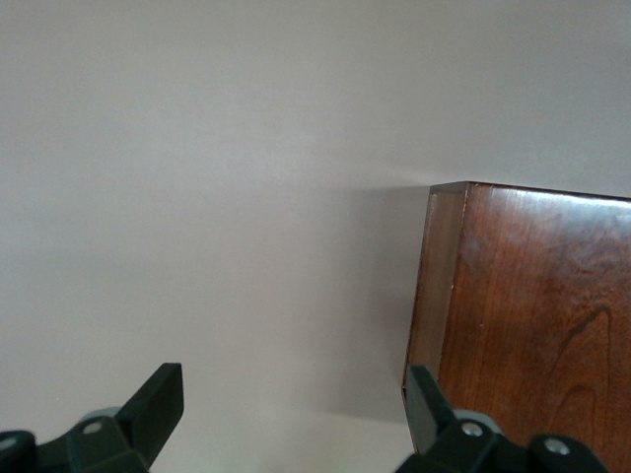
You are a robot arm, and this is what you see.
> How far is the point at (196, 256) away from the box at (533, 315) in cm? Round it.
51 centimeters
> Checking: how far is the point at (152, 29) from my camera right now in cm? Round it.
62 centimeters
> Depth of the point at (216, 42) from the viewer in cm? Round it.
61 centimeters
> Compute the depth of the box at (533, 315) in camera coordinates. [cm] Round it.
41 centimeters
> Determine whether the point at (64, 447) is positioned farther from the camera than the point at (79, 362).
no
